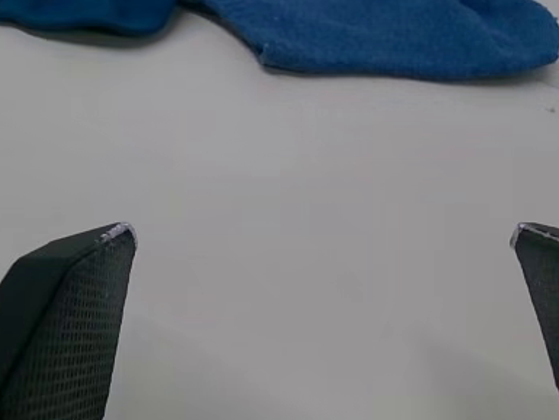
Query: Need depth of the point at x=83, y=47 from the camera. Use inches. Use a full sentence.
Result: In this image, the depth of the point at x=83, y=47 is roughly 8.5 inches.
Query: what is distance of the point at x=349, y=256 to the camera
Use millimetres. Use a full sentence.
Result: From the viewpoint of this photo, the point at x=349, y=256 is 156 millimetres away.
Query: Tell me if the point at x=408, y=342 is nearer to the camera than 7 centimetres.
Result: no
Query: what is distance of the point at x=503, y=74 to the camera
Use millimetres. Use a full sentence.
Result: From where the picture was taken, the point at x=503, y=74 is about 240 millimetres away.
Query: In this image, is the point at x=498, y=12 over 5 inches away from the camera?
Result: yes
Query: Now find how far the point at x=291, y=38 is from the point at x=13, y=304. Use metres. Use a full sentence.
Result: In the real scene, the point at x=13, y=304 and the point at x=291, y=38 are separated by 0.182 metres, point to point.
